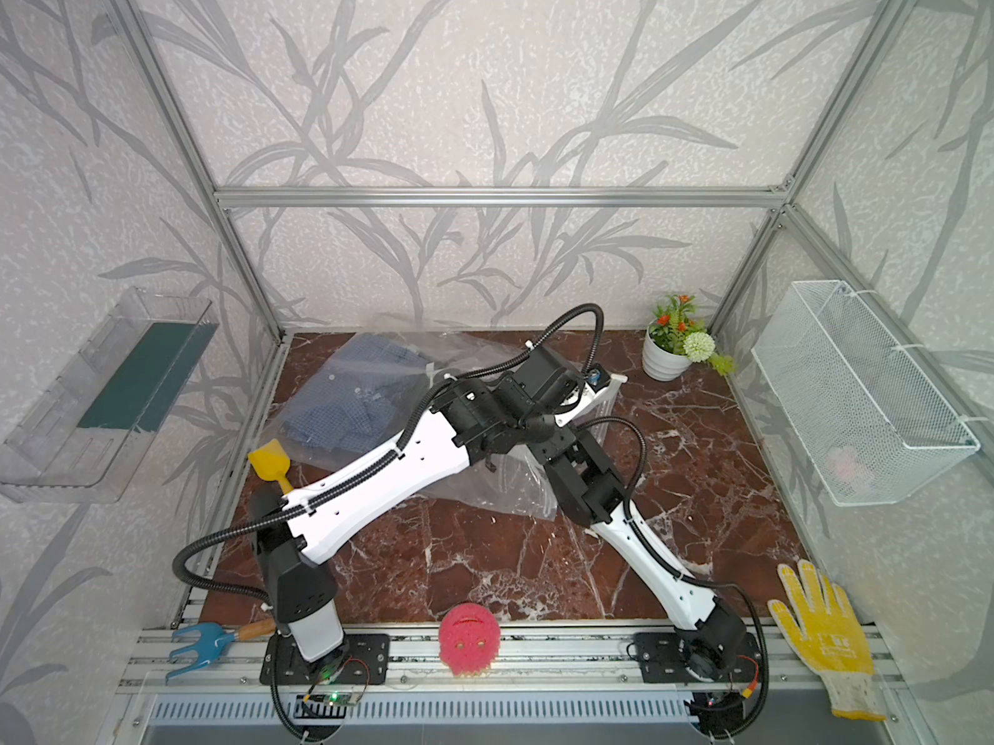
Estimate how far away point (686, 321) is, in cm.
104.9
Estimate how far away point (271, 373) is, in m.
1.178
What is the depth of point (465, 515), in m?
0.909
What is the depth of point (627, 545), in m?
0.677
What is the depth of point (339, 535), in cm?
43.6
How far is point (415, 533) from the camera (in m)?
0.885
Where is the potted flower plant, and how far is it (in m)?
(675, 339), 1.026 m
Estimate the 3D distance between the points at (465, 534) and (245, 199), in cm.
81.1
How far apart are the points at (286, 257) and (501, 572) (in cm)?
84.4
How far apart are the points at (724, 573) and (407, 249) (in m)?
0.934
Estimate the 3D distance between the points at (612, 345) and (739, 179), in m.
0.454
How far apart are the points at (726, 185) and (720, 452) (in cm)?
56.6
